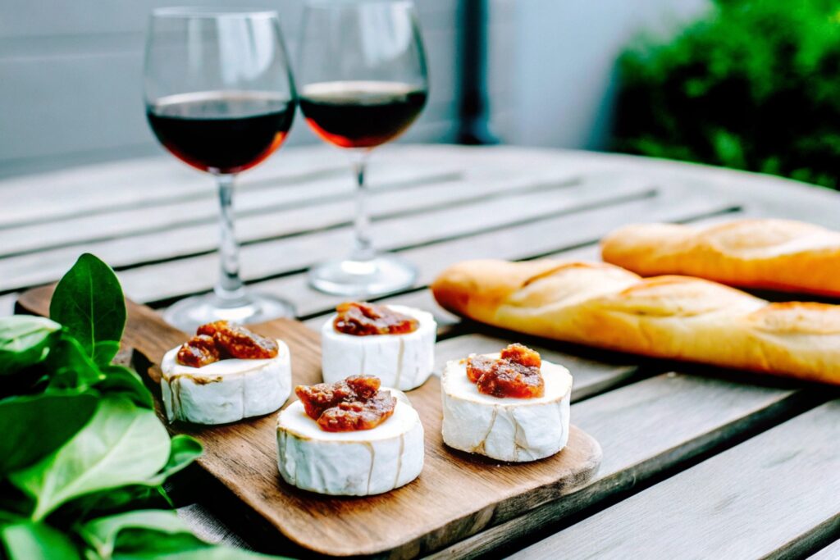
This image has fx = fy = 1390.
(1) I want to know how far the brie round @ column 349, row 452 is from the camera. [cm] Leave out the unit.
Solution: 65.3
(2) Compute the depth of the red wine @ column 221, row 127 in camera coordinates. [cm] Leave out the unit.
Solution: 87.5
(3) Depth ordering question: the green leaf @ column 98, row 457 in front of the wine glass @ column 219, row 126 relative to the camera?
Solution: Yes.
